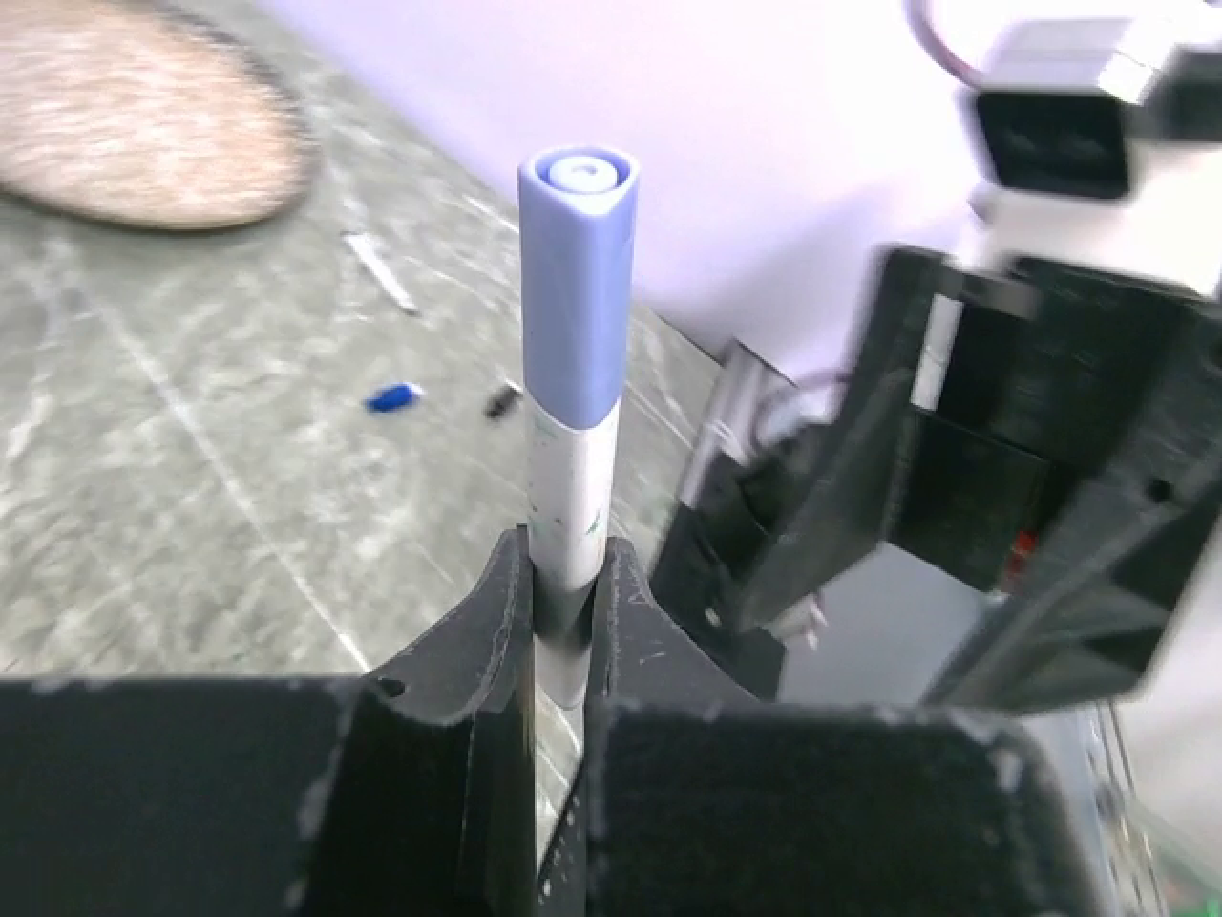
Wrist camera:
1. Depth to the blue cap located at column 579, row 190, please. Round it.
0.08 m
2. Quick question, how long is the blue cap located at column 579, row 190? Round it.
0.03 m
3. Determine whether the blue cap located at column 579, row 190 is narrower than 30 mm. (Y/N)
Y
